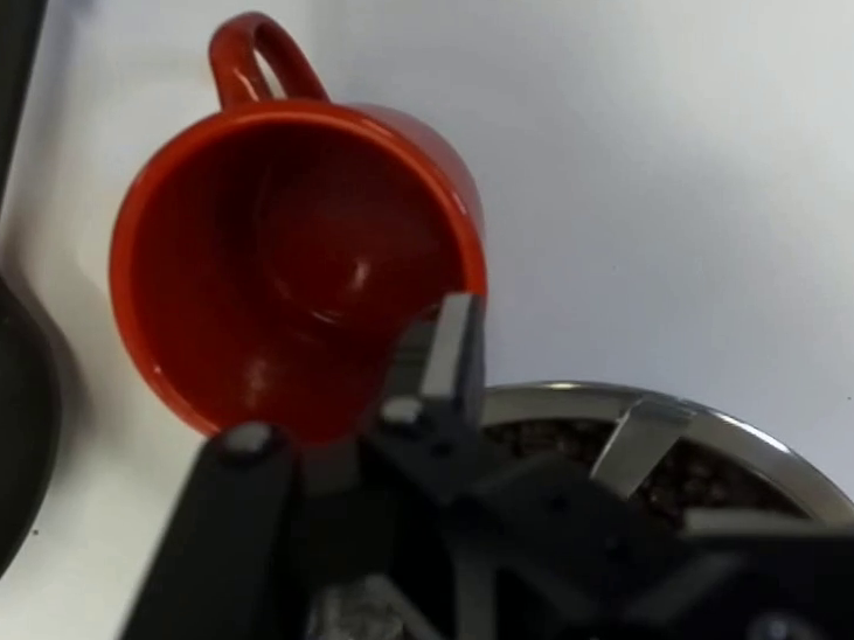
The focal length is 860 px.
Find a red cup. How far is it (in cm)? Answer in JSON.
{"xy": [296, 264], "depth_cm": 28.7}
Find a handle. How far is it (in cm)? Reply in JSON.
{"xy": [638, 449], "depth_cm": 28.2}
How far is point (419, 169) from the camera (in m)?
0.200
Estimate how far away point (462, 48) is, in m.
0.277
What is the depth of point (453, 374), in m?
0.125
